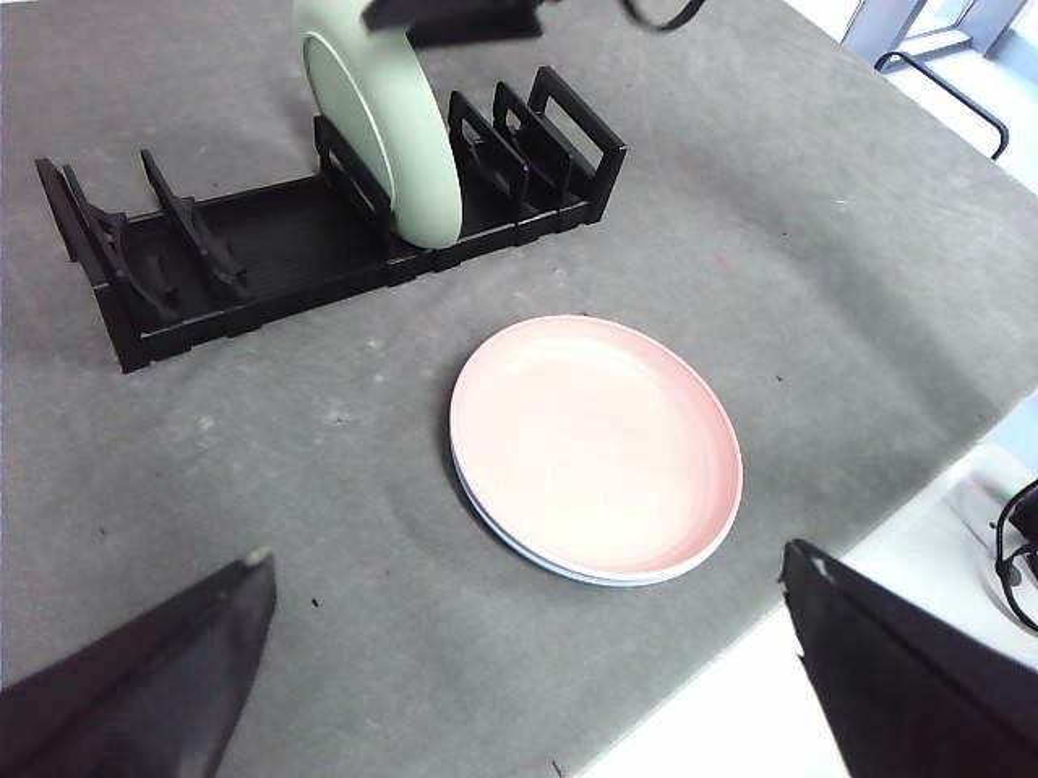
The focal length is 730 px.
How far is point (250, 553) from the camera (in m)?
0.422
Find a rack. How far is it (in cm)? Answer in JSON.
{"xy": [188, 274], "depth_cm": 51.7}
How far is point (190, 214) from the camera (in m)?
0.526
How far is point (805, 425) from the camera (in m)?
0.575
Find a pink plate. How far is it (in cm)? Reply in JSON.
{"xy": [596, 446], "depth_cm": 51.1}
